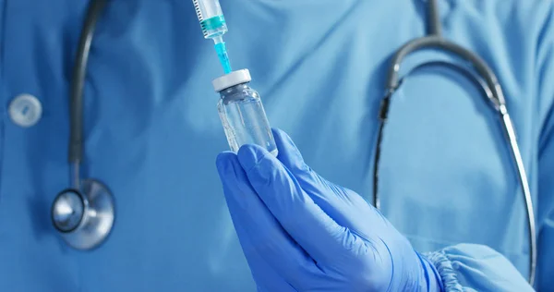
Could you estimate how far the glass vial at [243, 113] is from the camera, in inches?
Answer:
21.5 in
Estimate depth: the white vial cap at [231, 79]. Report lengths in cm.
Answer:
49.4 cm
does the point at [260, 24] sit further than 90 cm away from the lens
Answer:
no
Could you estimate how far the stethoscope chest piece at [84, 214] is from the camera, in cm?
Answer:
58.4 cm
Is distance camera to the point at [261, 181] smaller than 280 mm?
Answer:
no
